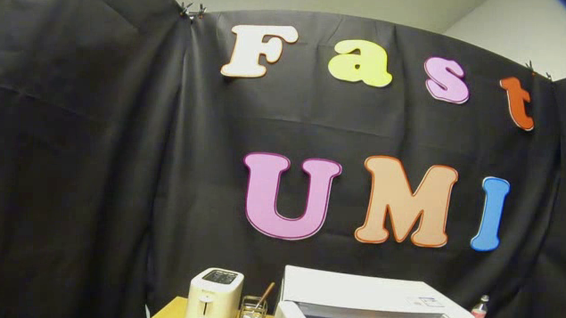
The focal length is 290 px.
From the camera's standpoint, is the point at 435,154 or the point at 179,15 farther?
the point at 179,15

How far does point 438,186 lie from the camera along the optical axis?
880mm

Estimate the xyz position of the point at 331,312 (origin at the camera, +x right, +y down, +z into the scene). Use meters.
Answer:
(0.100, 0.298, 0.435)

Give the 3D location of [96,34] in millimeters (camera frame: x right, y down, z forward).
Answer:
(-459, -413, 582)

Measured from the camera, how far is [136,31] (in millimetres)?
762

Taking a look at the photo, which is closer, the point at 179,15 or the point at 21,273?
the point at 21,273

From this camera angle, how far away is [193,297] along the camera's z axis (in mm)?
600

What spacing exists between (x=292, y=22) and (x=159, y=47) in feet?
1.892

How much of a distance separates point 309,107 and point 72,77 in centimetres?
74.7

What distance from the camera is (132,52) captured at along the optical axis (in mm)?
757

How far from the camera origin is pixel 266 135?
97.9cm

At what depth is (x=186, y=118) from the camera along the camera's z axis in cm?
102.0

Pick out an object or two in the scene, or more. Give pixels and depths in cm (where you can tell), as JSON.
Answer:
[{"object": "microwave", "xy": [374, 306], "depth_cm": 44.7}, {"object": "toaster", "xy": [214, 300], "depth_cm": 59.8}, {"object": "small bottle", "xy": [479, 313]}, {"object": "small wire holder", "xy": [253, 314]}]

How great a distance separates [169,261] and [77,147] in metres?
0.564

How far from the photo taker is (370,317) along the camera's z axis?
43.2cm

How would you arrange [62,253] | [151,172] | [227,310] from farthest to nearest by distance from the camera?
[151,172] → [227,310] → [62,253]

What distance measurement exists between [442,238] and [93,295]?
114.8 centimetres

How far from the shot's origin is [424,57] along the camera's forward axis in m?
1.030
